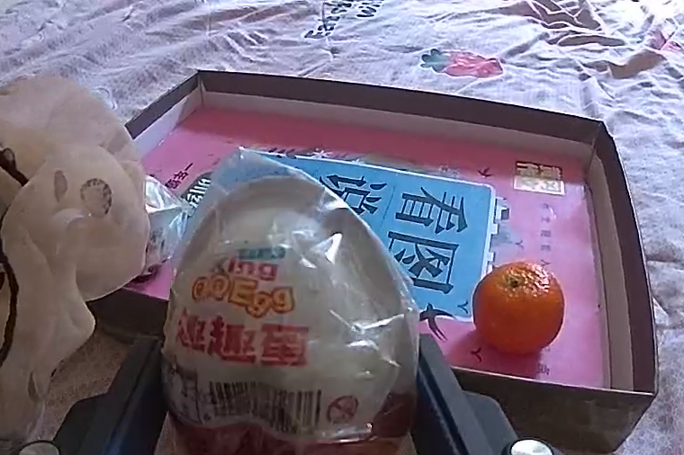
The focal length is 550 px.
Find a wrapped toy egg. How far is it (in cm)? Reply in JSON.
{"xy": [293, 304], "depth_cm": 8.9}
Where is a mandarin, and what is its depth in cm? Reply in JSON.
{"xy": [517, 306], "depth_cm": 20.1}
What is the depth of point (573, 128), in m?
0.332
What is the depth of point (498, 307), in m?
0.205
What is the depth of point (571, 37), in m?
0.522
